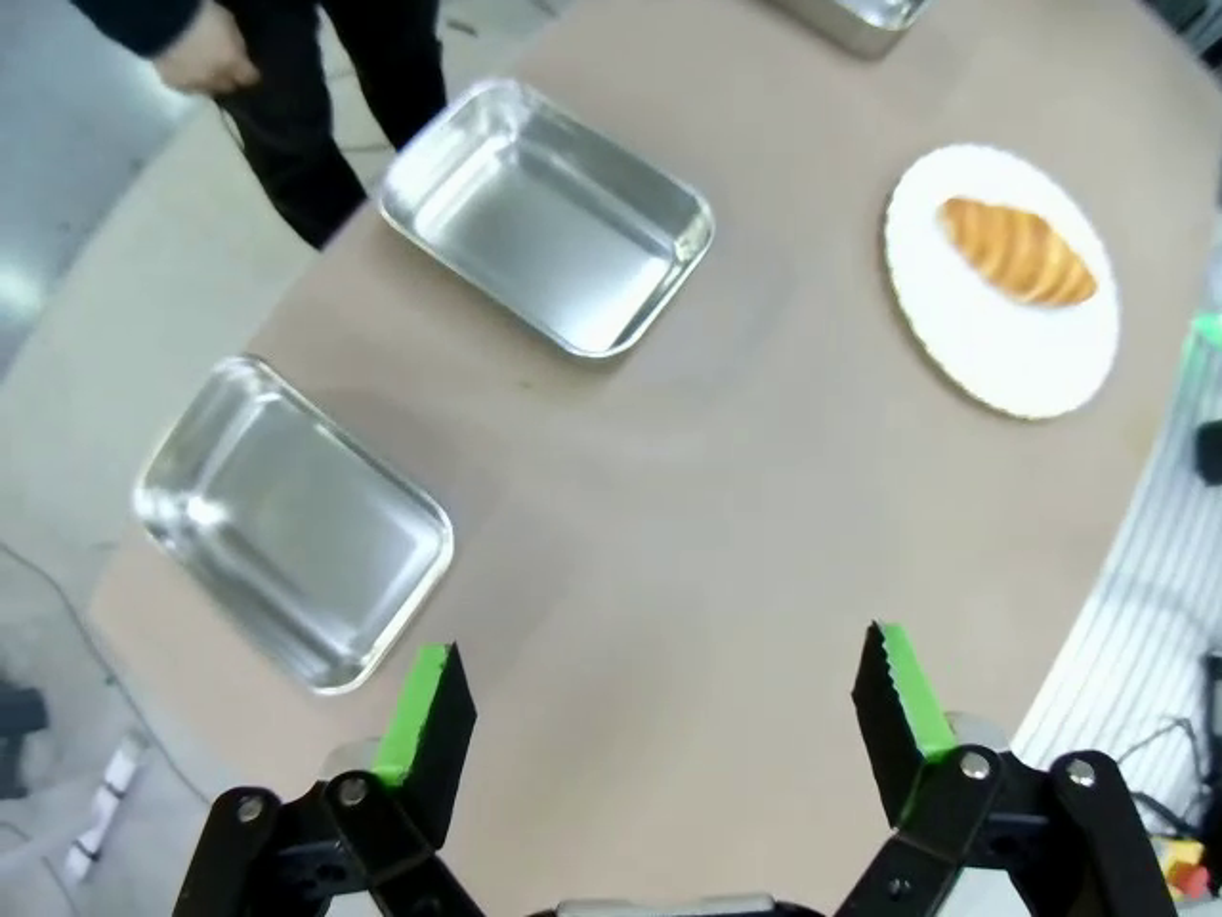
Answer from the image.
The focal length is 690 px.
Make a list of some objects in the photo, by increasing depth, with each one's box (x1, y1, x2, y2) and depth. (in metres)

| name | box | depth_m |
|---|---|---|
| silver metal tray | [134, 357, 453, 693] | 0.404 |
| croissant | [939, 197, 1098, 306] | 0.431 |
| silver metal tray | [380, 80, 714, 359] | 0.441 |
| white plate | [884, 145, 1119, 420] | 0.447 |

